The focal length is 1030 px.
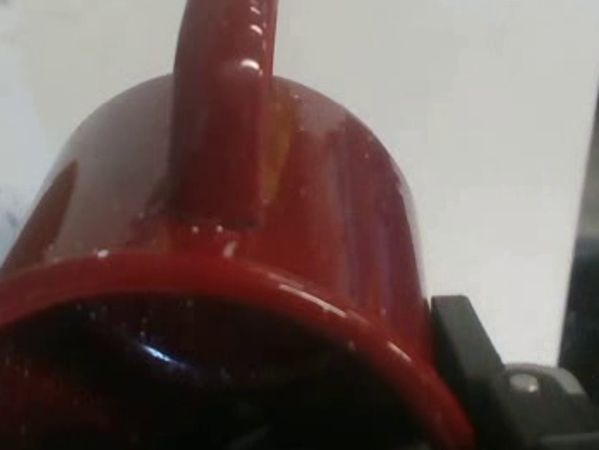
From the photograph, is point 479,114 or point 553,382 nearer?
point 553,382

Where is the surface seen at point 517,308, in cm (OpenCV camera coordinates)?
(7.9, 3.0, 38.7)

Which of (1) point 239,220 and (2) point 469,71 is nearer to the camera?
(1) point 239,220

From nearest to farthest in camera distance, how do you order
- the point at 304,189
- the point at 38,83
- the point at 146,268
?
the point at 146,268
the point at 304,189
the point at 38,83

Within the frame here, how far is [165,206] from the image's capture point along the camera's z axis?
0.14 metres

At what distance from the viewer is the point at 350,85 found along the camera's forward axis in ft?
1.28

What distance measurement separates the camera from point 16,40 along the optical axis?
1.225ft

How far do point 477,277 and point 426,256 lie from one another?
0.79 inches

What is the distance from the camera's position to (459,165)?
1.285 feet

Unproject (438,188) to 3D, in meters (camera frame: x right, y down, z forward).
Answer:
(0.051, -0.014, 0.389)

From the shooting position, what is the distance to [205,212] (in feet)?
0.43

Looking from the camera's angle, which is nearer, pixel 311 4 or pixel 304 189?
pixel 304 189

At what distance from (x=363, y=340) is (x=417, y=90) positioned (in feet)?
0.90

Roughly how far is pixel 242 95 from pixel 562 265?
285 millimetres

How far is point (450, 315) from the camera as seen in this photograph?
16.2cm

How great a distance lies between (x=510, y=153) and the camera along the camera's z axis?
396 mm

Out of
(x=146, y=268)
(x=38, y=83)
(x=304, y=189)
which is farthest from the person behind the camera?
(x=38, y=83)

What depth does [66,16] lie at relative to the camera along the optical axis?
37.8cm

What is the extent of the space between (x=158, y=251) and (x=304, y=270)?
0.76 inches

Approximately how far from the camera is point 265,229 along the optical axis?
0.14 meters

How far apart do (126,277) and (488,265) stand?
280 millimetres

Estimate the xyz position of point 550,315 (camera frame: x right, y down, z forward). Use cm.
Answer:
(9.1, 3.3, 38.9)

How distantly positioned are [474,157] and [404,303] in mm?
252
